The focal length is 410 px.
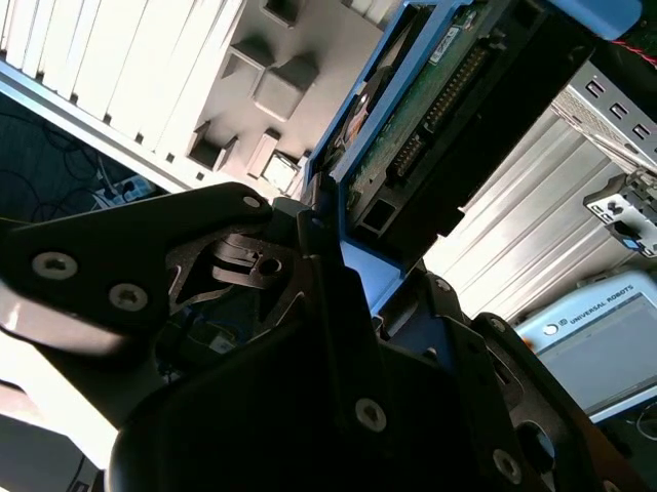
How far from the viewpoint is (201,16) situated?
39.3 centimetres

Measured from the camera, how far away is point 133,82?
0.432m

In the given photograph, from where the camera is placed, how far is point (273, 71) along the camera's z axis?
28.1cm

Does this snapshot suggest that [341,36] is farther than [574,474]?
Yes

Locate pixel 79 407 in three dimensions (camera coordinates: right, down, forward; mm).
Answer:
(-41, 27, 66)

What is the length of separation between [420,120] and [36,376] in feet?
0.354

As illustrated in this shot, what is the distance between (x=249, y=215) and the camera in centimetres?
10.7

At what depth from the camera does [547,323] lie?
1.673 ft

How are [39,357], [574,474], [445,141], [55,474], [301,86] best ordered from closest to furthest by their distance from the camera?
[39,357] → [574,474] → [445,141] → [301,86] → [55,474]

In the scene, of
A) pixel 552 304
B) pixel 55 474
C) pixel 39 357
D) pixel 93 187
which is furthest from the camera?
pixel 93 187

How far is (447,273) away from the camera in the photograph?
0.522 meters

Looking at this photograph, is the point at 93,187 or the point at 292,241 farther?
the point at 93,187

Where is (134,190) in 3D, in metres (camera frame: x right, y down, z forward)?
(-0.667, -0.187, 1.403)

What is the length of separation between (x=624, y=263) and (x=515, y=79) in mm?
504

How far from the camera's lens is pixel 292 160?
1.488 feet

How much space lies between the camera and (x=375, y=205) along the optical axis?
12.5 centimetres

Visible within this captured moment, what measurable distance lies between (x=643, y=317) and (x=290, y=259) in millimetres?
562

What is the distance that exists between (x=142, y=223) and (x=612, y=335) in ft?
1.981

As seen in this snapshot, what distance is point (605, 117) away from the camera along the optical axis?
25.0 centimetres

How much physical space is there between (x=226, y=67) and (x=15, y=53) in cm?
24.5

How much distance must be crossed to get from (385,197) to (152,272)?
0.072 m

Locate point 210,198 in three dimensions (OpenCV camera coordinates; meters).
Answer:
(-0.030, -0.012, 0.105)

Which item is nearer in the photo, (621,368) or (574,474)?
(574,474)
